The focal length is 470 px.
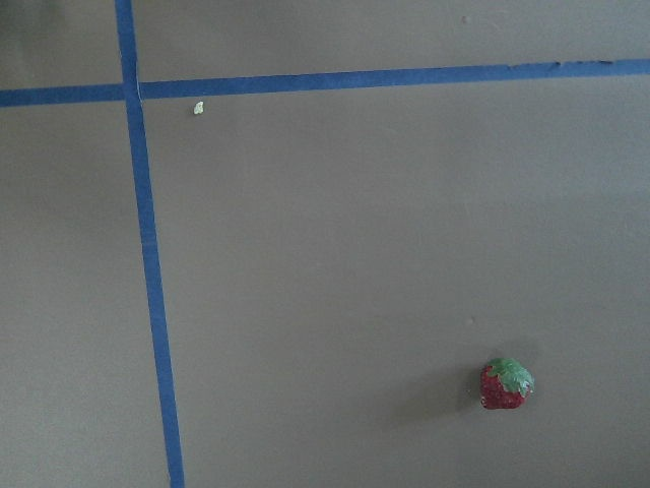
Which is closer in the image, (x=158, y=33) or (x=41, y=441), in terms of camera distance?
(x=158, y=33)

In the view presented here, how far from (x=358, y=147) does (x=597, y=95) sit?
0.16 metres

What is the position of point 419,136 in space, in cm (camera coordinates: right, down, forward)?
(5.9, -6.9, 29.8)

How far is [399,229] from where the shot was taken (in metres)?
0.30

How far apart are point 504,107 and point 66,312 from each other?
1.001 feet

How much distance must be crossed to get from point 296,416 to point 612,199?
10.05 inches

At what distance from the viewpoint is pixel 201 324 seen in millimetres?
304

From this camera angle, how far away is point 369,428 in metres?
0.32

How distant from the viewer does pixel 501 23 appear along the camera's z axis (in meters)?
0.29

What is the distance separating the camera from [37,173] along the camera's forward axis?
0.932ft

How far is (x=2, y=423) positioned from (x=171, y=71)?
0.25 meters

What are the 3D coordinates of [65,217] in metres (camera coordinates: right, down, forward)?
(-0.159, -0.018, 0.289)

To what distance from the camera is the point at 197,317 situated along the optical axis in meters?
0.30

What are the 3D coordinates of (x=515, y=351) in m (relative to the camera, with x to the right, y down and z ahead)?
(0.129, 0.071, 0.322)

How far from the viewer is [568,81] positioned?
0.982ft

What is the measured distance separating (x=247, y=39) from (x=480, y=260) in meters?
0.20

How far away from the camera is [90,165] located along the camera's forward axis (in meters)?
0.29

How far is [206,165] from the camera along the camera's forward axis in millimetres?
291

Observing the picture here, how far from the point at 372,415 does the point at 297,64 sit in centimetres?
23.3

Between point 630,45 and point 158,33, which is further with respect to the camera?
point 630,45
